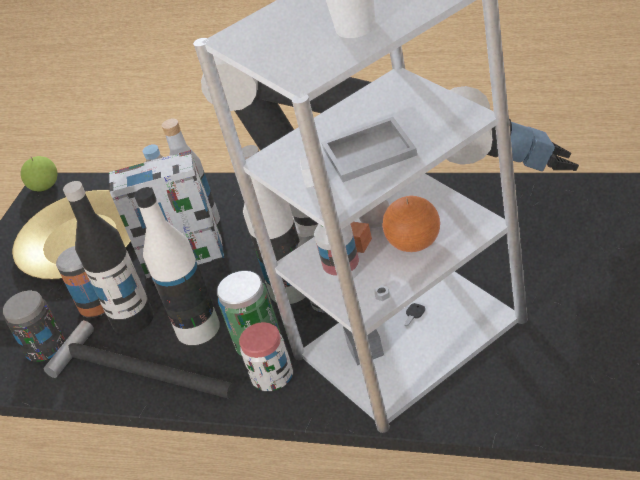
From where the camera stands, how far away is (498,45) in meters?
1.269

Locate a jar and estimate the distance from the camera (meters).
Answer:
[33,325], 1.692 meters

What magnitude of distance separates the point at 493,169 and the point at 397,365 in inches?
75.17

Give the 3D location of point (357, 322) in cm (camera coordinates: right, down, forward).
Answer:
(5.0, 10.9, 133.9)

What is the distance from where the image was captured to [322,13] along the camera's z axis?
1.253m

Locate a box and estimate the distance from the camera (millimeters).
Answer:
(174, 202), 1763 millimeters

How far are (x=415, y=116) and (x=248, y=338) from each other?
43.6cm

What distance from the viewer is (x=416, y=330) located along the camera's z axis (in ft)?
5.303

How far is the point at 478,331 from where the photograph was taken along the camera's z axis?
5.211 feet

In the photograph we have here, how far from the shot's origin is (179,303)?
5.384 ft

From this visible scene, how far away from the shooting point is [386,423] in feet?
4.862

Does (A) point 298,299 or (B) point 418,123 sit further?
(A) point 298,299

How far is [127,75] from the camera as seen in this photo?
433.7 centimetres

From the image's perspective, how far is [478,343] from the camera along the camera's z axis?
61.81 inches

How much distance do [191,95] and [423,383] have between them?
2783 mm

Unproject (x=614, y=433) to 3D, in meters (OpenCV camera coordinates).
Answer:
(0.410, 0.269, 1.411)

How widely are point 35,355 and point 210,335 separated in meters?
0.306

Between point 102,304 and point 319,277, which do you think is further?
point 102,304
